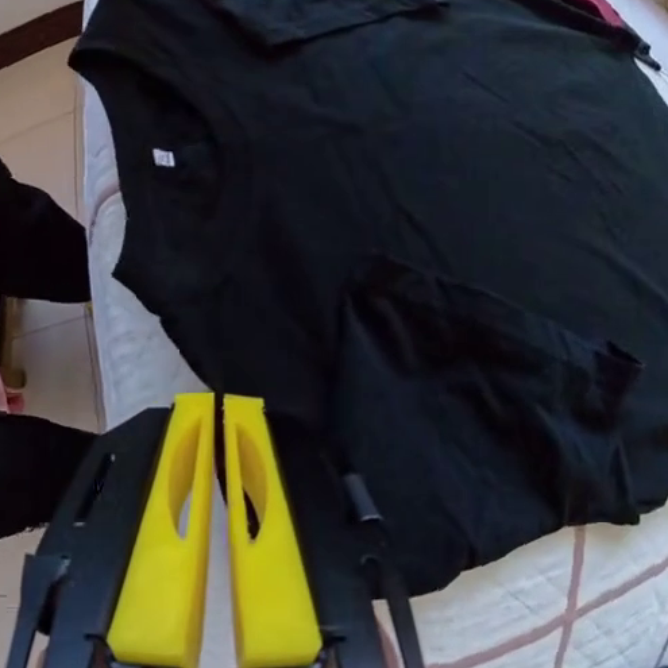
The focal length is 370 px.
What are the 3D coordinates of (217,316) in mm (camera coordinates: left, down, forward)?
(64, -11, 208)

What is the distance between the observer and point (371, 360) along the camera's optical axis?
21.0 centimetres

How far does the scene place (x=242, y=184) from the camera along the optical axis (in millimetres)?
226

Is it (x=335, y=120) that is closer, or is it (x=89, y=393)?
(x=335, y=120)

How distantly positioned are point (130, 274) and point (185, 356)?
0.210 feet

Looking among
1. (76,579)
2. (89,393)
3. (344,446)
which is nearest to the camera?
(76,579)

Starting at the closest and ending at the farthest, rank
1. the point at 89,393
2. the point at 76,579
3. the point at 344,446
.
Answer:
the point at 76,579
the point at 344,446
the point at 89,393

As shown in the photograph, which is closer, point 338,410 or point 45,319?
point 338,410

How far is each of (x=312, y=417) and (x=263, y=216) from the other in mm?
120

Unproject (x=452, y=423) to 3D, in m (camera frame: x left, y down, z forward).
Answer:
(-0.069, 0.046, 0.210)

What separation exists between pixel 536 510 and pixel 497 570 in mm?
48

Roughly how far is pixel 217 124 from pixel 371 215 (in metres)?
0.115

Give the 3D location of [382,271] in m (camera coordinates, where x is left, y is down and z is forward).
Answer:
(-0.028, -0.036, 0.223)

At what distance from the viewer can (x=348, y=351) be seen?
0.209m

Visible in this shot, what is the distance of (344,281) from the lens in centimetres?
22.0

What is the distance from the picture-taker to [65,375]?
0.662 metres

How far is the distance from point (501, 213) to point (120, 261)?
247 millimetres

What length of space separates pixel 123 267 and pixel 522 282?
0.819ft

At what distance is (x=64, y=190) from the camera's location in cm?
77.1

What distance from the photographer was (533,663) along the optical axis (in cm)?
20.3

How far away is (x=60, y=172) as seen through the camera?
0.785m

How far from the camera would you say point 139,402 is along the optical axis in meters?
0.203

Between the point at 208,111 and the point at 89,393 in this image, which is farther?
the point at 89,393
